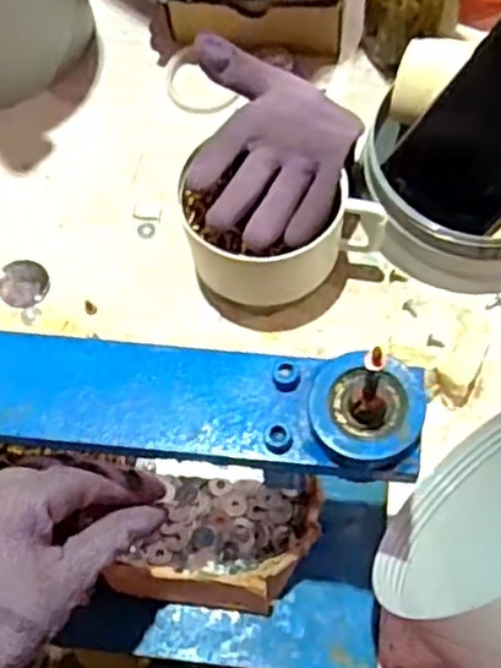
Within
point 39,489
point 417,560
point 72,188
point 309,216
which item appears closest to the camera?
point 39,489

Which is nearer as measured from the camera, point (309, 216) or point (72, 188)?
point (309, 216)

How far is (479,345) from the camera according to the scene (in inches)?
20.88

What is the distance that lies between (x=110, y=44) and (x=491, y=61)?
31.9 centimetres

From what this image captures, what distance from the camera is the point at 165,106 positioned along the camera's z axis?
650mm

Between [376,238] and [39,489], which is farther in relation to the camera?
[376,238]

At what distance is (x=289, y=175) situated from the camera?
52.7cm

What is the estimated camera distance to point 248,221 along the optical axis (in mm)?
515

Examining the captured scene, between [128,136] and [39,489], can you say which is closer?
[39,489]

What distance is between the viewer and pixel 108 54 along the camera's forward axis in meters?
0.68

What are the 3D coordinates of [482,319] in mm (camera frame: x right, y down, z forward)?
(160, -10, 555)

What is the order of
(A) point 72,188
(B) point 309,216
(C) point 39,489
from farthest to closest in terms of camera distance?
(A) point 72,188, (B) point 309,216, (C) point 39,489

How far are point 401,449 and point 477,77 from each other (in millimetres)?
293

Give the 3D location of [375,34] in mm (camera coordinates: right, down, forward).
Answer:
(97, -229, 640)

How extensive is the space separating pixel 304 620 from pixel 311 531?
60mm

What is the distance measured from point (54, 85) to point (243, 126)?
0.21 meters

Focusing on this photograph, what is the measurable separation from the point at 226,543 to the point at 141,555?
0.163ft

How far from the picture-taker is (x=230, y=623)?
0.46 metres

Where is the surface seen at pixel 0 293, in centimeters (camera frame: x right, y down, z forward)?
(-17.9, -2.8, 58.6)

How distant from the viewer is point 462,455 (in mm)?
438

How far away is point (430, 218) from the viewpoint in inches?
21.50

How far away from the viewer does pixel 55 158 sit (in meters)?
0.64

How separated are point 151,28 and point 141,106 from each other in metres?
0.07
